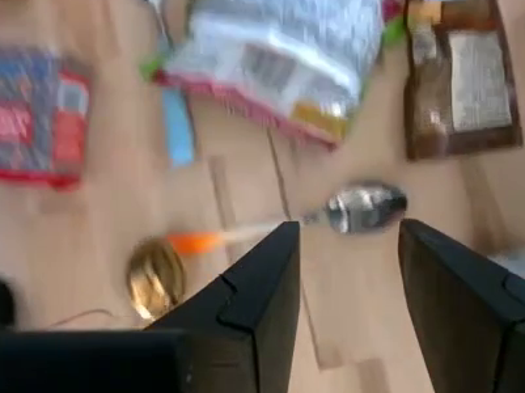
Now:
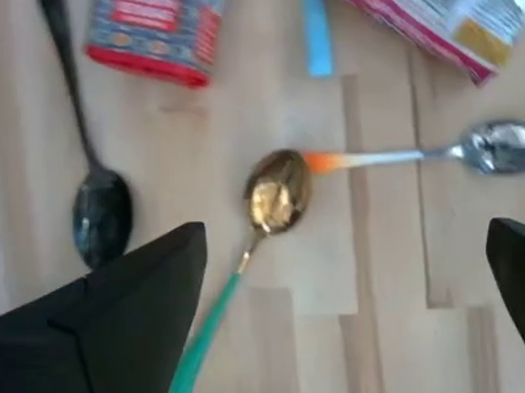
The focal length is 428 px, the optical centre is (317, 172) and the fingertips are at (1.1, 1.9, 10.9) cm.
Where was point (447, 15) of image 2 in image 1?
[280, 99]
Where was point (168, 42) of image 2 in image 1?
[26, 152]
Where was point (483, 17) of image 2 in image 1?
[313, 97]
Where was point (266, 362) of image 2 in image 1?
out of view
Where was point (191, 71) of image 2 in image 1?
[56, 175]
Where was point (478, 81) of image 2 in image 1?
[330, 149]
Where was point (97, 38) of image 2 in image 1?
out of view
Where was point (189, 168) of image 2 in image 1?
[72, 265]
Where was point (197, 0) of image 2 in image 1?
[48, 111]
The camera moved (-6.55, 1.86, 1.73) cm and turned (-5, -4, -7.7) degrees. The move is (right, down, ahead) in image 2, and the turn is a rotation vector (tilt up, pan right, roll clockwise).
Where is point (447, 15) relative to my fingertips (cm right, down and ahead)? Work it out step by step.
Same point in image 1: (280, 99)
Lens distortion: small
With the camera's turn undone = (280, 99) rotated by (5, 4, 7.7) degrees = (322, 58)
Parallax in x = 322 - 447 = -125 px
Pixels from centre = 322 - 317 = 5 px
Depth = (focal length * move right - pixels from centre * move ahead) / parallax = (428 * (-6.55) - 5 * 1.73) / (-125) = (-2803.4 - 8.65) / (-125) = -2812.05 / (-125) = 22.5 cm
Right of the camera = (x - centre x) * depth / focal length = (447 - 317) * 22.5 / 428 = 6.8 cm
Down from the camera = (y - centre y) * depth / focal length = (15 - 172) * 22.5 / 428 = -8.3 cm
From the fingertips = (right, down, depth) - fingertips = (6.8, -8.3, 22.5) - (1.1, 1.9, 10.9) = (5.7, -10.2, 11.6) cm
If I closed now, would that point be between the fingertips? no
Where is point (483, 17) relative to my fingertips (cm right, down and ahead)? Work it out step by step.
Same point in image 1: (313, 97)
Lens distortion: small
With the camera's turn undone = (313, 97) rotated by (5, 4, 7.7) degrees = (356, 60)
Parallax in x = 356 - 483 = -127 px
Pixels from centre = 356 - 317 = 39 px
Depth = (focal length * move right - pixels from centre * move ahead) / parallax = (428 * (-6.55) - 39 * 1.73) / (-127) = (-2803.4 - 67.47) / (-127) = -2870.87 / (-127) = 22.6 cm
Right of the camera ≈ 8.9 cm
Down from the camera ≈ -8.3 cm
From the fingertips = (right, down, depth) - fingertips = (8.9, -8.3, 22.6) - (1.1, 1.9, 10.9) = (7.8, -10.2, 11.7) cm
If I closed now, would that point be between the fingertips? no
